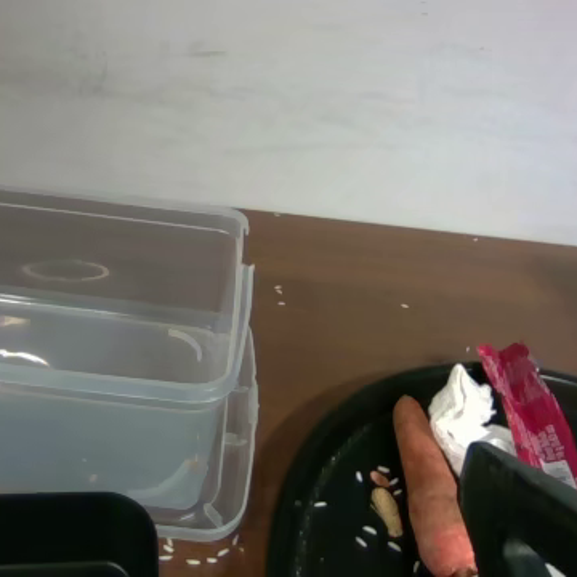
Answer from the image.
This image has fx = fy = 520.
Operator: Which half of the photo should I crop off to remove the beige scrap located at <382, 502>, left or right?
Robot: Right
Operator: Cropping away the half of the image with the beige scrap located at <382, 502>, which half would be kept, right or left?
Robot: Left
